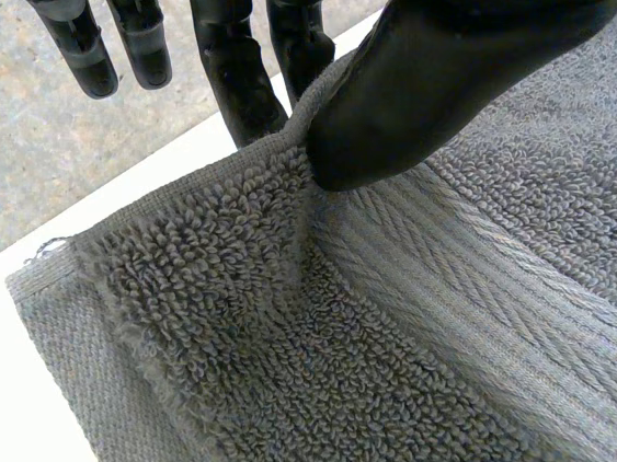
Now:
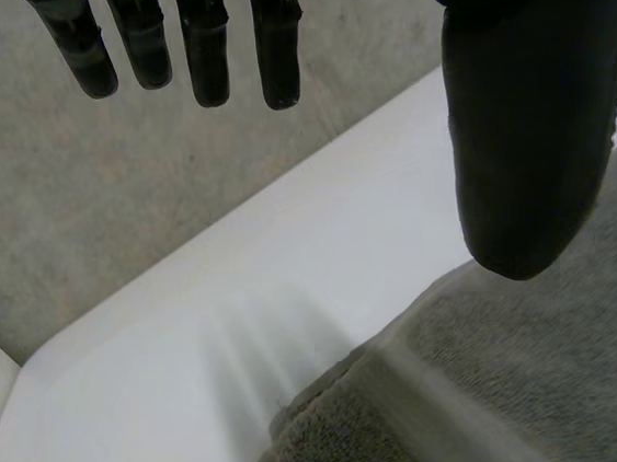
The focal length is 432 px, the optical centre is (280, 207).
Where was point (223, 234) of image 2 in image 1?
[157, 164]
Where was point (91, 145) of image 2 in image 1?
out of view
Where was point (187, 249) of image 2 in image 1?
[116, 182]
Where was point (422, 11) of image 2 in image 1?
out of view
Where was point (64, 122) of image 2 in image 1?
out of view
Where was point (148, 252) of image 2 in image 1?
[69, 187]
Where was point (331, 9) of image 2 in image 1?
out of view
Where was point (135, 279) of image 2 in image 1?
[53, 218]
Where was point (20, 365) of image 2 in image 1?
out of view
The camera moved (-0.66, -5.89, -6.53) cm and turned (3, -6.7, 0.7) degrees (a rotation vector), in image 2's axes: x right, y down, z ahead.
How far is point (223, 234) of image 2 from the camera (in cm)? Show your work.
In image 1: (157, 164)
Lens distortion: small
With the camera's turn undone = (157, 164) rotated by (-3, 6.7, -0.7) degrees = (210, 189)
Disparity in y = 189 - 234 = -45 px
Pixels from centre = 189 - 207 = -18 px
Depth = (focal length * move down - pixels from centre * move ahead) / disparity = (432 * (-5.89) - (-18) * (-6.53)) / (-45) = (-2544.48 - 117.54) / (-45) = -2662.02 / (-45) = 59.2 cm
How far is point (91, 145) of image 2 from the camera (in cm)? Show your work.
In image 1: out of view, so can't triangulate
Depth ≈ 57.2 cm
